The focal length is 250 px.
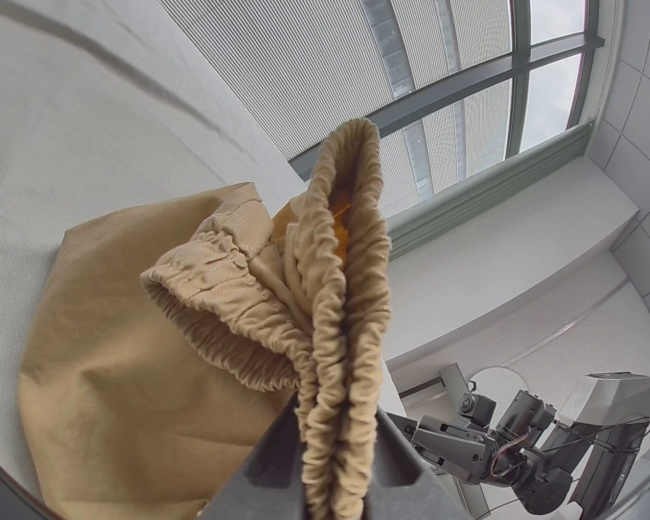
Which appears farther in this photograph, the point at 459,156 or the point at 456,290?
the point at 456,290

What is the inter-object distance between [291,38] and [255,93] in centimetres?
28.8

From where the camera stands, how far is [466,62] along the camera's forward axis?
110.8 centimetres

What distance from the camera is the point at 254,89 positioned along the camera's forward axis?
3.229ft

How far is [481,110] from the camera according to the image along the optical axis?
1.33 meters

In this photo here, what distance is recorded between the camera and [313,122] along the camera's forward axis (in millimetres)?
1224

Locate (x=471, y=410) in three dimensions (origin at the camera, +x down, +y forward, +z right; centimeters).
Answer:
(16.8, 23.2, 16.3)

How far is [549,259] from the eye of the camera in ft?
5.23

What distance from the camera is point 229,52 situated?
814mm

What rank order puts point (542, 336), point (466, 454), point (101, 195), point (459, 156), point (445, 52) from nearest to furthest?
point (466, 454), point (101, 195), point (445, 52), point (459, 156), point (542, 336)

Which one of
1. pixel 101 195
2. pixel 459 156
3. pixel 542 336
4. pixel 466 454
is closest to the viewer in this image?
pixel 466 454

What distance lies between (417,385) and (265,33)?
8.774 ft

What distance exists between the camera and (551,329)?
1.81 metres

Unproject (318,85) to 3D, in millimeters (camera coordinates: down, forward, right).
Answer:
(-834, 1066, -34)

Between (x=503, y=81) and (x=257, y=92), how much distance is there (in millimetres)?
1513

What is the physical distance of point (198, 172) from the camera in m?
0.39

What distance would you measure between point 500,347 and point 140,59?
275.3cm

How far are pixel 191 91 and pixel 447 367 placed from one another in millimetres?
2466

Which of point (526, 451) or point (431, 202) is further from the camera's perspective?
point (431, 202)

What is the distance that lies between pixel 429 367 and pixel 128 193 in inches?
94.88

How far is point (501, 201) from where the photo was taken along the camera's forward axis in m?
1.89

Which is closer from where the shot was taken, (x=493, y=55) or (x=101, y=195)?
(x=101, y=195)

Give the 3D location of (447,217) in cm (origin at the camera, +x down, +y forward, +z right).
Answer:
(-33.2, 186.4, 96.8)
